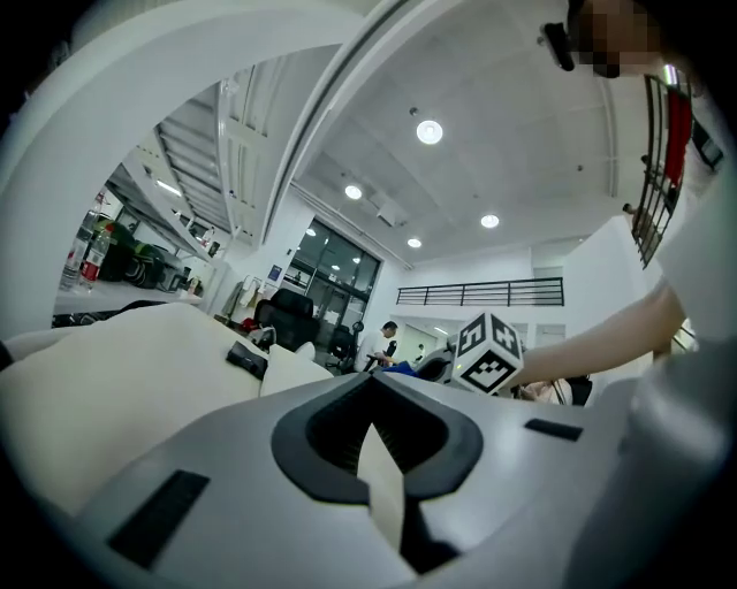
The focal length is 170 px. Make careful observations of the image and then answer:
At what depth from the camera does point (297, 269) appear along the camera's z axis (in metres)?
5.579

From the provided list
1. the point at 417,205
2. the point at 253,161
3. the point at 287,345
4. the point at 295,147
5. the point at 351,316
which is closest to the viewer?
the point at 287,345

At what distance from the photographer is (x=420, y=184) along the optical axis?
16.111 ft

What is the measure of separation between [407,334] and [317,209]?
6.273 m

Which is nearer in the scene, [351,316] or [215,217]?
[215,217]

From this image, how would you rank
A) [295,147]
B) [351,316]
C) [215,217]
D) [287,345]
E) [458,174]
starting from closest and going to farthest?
[287,345]
[215,217]
[295,147]
[458,174]
[351,316]

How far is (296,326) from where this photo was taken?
1.281m

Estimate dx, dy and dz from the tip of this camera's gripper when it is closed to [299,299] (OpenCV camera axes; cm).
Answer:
(-57.5, 3.9, 125.8)

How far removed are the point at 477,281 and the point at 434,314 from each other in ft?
6.130

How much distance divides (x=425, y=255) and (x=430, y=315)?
118.08 inches

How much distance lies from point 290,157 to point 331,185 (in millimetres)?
4670

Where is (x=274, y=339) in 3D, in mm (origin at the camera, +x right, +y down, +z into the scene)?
(-639, 351, 1065)

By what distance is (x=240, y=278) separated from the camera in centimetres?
430.8

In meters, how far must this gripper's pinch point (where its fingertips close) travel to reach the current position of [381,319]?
7.205

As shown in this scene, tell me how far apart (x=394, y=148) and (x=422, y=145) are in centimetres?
79.3

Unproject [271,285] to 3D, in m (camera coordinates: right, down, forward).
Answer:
(-2.936, -0.077, 4.808)

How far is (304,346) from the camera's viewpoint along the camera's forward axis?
902 mm

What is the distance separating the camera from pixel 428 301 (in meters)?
6.367

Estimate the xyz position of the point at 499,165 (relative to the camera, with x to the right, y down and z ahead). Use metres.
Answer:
(3.456, -3.285, 3.360)

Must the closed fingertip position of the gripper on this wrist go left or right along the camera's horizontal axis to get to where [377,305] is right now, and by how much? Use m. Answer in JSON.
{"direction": "right", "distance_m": 0.331}

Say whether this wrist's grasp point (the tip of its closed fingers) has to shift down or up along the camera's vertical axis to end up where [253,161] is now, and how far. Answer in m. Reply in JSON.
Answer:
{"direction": "up", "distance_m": 1.853}

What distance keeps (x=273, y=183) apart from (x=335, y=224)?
4396mm

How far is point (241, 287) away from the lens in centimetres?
425.7

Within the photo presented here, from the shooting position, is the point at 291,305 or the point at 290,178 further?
the point at 290,178

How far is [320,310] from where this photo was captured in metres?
6.009

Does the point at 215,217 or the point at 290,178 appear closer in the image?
the point at 215,217

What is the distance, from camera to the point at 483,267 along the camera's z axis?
17.545 feet
